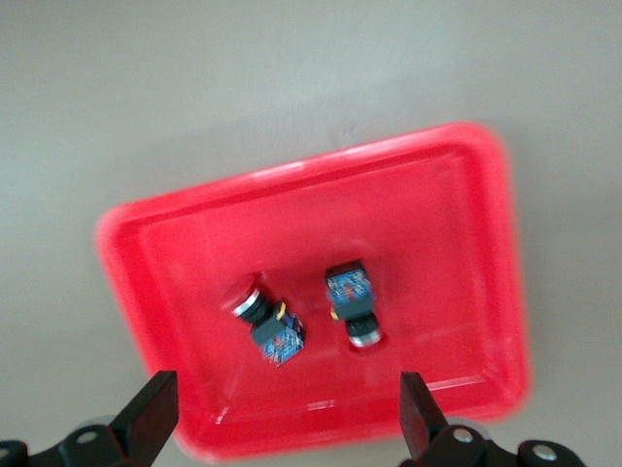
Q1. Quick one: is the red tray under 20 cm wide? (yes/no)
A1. No.

